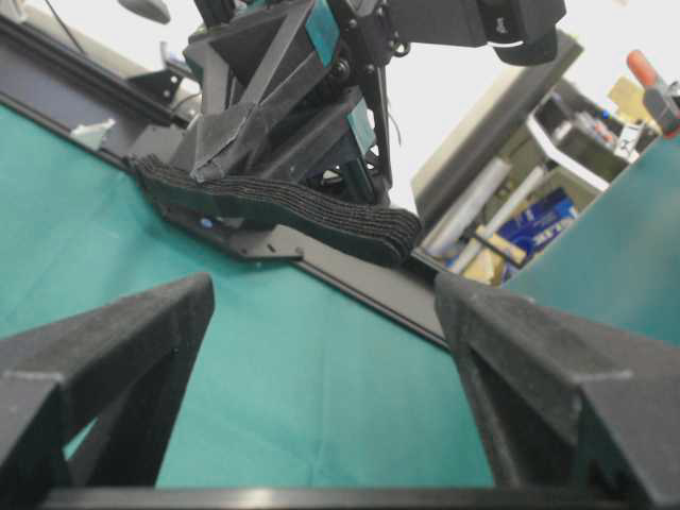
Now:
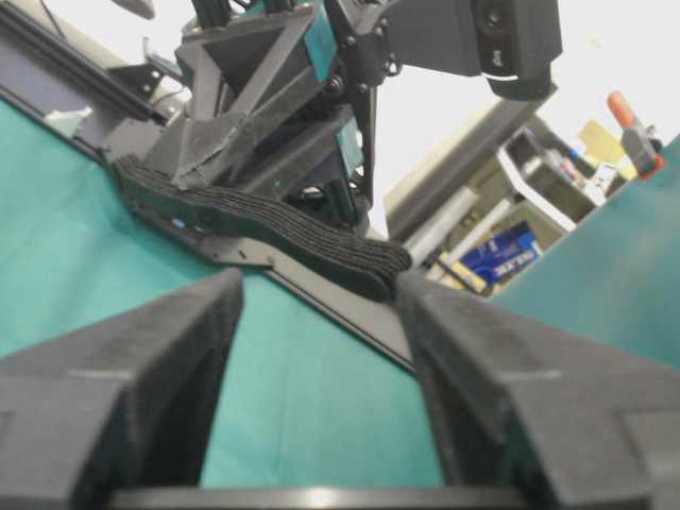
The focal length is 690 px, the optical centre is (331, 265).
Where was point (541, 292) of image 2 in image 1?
[572, 260]
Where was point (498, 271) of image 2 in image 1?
[537, 240]
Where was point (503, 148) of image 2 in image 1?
[531, 115]
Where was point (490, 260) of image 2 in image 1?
[528, 230]
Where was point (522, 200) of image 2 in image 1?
[555, 166]
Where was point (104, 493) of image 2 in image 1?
on the gripper
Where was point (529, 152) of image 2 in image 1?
[559, 117]
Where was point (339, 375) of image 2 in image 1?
[375, 358]
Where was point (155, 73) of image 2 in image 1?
[173, 78]
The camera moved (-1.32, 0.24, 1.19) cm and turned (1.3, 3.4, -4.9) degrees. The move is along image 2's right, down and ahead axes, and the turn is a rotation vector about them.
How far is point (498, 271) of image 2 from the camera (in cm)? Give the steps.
In image 1: (537, 240)
Lens distortion: small
Corrected for the turn = (537, 240) rotated by (-1.3, -3.4, 4.9) degrees = (494, 272)
Disparity in x = 494 - 498 = -4 px, too small to triangulate
Estimated depth ≈ 265.4 cm
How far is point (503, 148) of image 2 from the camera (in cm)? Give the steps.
In image 1: (531, 115)
Lens distortion: small
Corrected for the turn = (531, 115) rotated by (-1.3, -3.4, 4.9) degrees = (498, 149)
Disparity in x = 498 - 503 = -5 px, too small to triangulate
Estimated depth ≈ 265.8 cm
